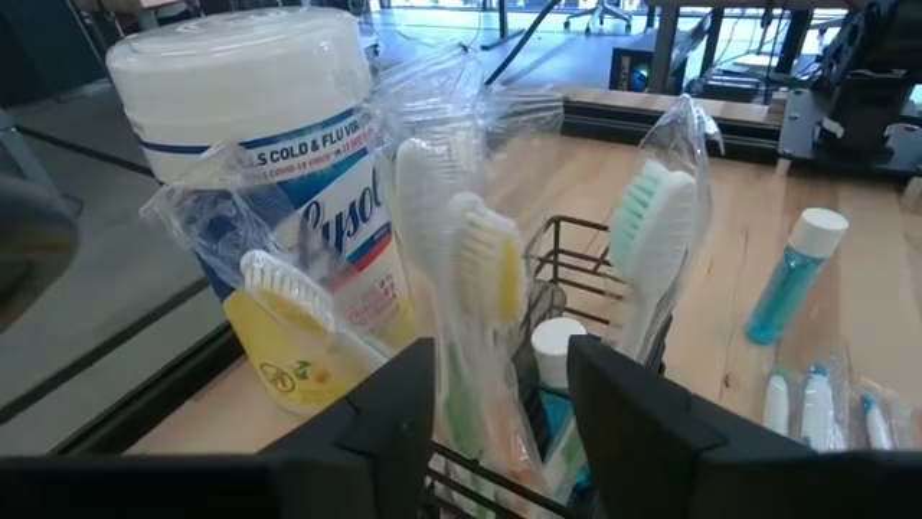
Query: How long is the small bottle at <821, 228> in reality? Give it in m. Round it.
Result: About 0.09 metres
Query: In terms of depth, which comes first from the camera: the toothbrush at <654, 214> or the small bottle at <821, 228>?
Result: The toothbrush
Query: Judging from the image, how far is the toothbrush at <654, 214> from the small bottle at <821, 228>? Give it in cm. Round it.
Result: About 22 centimetres
